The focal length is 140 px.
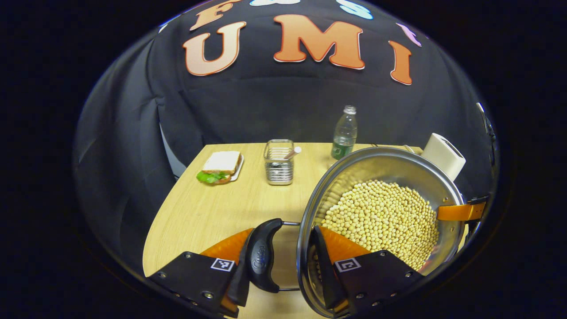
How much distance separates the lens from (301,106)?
430 millimetres

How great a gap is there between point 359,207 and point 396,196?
0.083 metres

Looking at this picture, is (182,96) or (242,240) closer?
(242,240)

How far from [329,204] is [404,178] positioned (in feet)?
0.530

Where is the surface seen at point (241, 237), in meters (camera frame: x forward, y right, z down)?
(0.107, -0.038, 0.078)

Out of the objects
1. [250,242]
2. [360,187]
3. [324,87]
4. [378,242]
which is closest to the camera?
[250,242]

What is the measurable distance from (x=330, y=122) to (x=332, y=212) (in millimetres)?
372

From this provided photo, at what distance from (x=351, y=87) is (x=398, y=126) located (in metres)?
0.276

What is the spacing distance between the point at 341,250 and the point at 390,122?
1.843ft

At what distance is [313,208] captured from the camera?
126 mm

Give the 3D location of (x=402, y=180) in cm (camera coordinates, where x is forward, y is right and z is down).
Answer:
(19.0, 21.9, 4.0)

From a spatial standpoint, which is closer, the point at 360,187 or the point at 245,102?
the point at 360,187

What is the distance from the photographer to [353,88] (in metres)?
0.364

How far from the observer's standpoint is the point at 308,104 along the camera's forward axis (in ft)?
1.388

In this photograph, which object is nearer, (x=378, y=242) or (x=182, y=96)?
(x=378, y=242)

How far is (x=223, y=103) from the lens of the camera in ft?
1.435

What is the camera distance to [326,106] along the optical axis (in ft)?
1.370

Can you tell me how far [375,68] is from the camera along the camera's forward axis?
29.1 centimetres

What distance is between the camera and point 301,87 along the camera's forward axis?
0.389 m

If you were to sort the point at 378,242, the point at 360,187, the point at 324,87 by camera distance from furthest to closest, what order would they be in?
the point at 324,87 > the point at 360,187 > the point at 378,242

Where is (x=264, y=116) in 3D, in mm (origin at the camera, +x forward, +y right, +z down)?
(463, -65, -176)

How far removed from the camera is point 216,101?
1.413ft

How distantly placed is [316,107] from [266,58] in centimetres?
24.7
